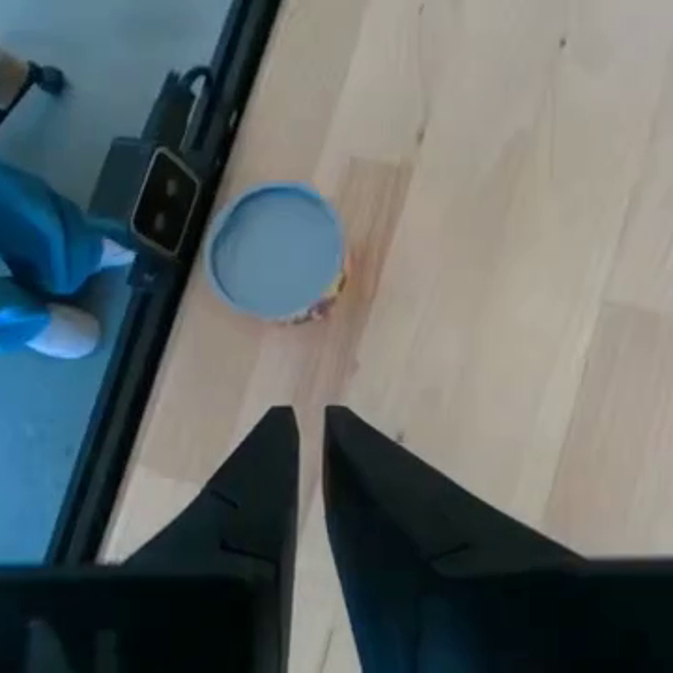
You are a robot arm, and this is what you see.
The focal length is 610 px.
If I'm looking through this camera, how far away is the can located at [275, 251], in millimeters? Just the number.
277
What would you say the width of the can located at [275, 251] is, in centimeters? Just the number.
6.4
